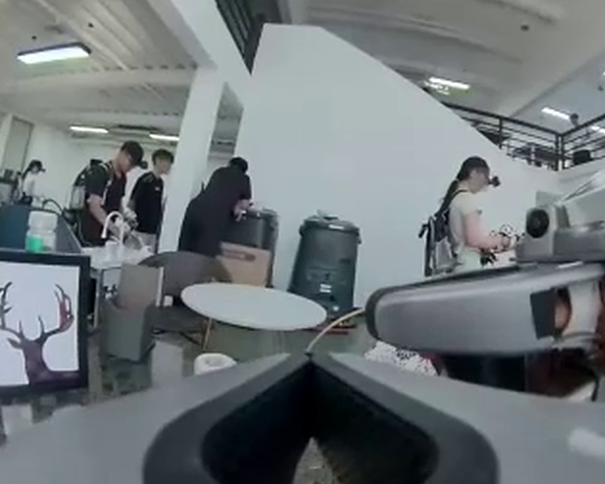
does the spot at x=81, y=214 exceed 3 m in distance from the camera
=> No
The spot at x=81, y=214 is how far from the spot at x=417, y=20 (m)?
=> About 6.32 m
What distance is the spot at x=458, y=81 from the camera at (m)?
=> About 5.65 m
